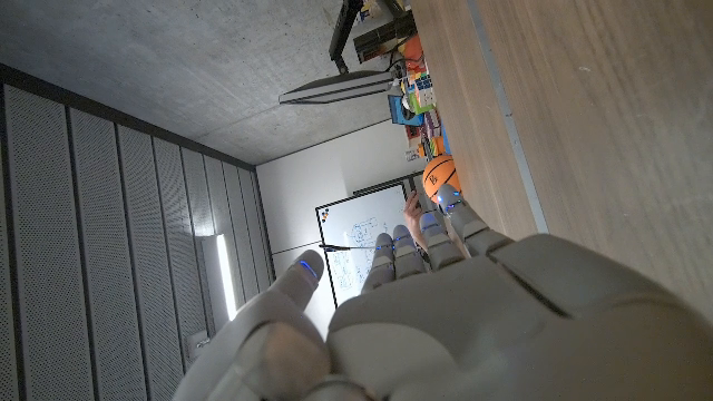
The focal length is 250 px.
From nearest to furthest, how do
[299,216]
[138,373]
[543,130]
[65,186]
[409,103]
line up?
1. [543,130]
2. [409,103]
3. [65,186]
4. [138,373]
5. [299,216]

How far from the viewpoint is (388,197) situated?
205.9 cm

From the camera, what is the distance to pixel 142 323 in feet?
4.289

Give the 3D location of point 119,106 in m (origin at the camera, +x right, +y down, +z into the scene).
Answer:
(-1.352, -0.557, 1.403)

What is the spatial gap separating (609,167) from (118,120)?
2.050 metres

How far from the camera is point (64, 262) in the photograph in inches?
42.26

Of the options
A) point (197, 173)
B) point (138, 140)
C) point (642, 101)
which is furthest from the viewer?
point (197, 173)

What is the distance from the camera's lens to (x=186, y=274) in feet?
5.329

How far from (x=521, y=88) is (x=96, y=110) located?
1.952 m

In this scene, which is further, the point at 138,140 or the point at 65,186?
the point at 138,140

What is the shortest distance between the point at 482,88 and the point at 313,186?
2.318 m

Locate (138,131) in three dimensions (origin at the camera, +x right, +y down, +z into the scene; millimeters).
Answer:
(-1354, -460, 1527)

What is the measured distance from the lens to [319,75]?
1.588m

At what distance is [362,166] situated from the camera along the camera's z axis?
2.427 m

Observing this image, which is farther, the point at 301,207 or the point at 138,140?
the point at 301,207

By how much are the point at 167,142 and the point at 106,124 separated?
1.176 feet

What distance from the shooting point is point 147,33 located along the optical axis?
1065mm

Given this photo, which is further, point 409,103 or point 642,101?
point 409,103

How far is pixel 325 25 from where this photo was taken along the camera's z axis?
4.103ft

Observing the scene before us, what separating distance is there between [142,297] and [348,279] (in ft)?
4.363

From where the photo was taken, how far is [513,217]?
0.292 m

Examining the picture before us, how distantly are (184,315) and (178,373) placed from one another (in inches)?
11.50

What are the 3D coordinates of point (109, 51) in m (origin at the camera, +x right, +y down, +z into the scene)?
(-1.102, -0.658, 1.098)
